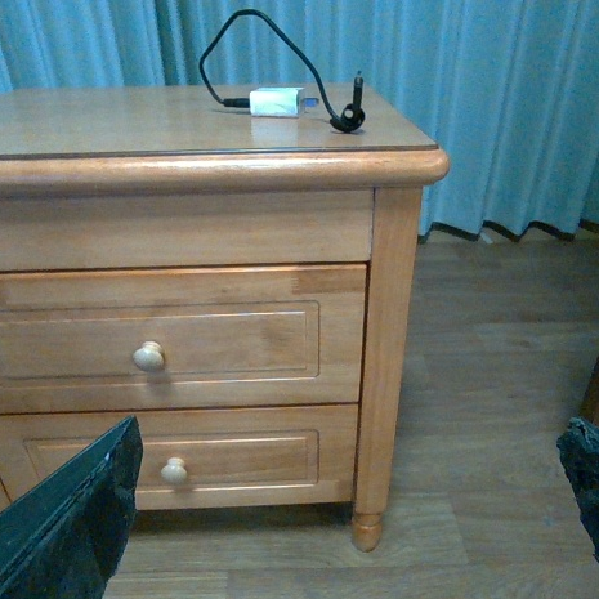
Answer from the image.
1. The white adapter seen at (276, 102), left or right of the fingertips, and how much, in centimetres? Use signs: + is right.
-3
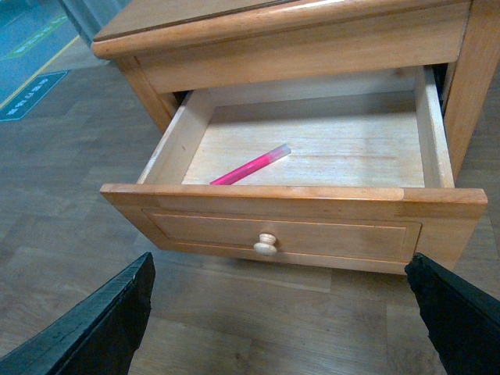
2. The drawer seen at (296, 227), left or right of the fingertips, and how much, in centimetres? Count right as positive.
+4
